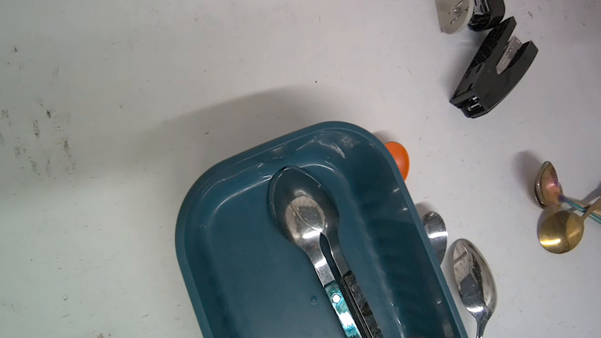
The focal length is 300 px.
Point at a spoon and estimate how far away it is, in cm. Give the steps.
Location: (473, 277)
Endpoints: (464, 306), (496, 297)
Apparent size = sqrt((496 - 464)^2 + (306 - 297)^2) = 33 px
Actual size ≈ 3.0 cm
Distance from the camera = focal length * actual size / apparent size = 300 * 3.0 / 33 = 27.3 cm
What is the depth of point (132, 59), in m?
0.262
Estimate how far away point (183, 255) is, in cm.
18.7
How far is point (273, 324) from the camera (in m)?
0.254
